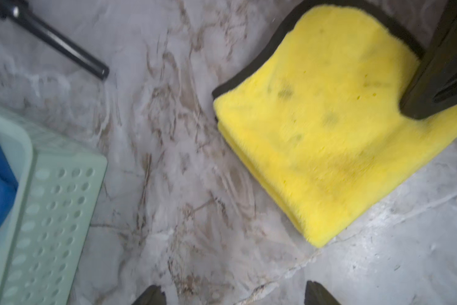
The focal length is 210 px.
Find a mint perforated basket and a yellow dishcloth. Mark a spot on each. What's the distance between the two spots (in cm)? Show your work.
Mint perforated basket: pixel (4, 304), depth ≈ 17.1 cm
Yellow dishcloth: pixel (318, 131), depth ≈ 16.6 cm
Difference in the image plane ≈ 29.1 cm
Depth difference = 17.1 − 16.6 = 0.5 cm
Distance = √(difference in the image plane² + depth difference²) = √(29.1² + 0.5²) = 29.1 cm
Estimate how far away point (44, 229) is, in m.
0.180
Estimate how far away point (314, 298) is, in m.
0.082
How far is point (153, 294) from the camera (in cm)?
8.5
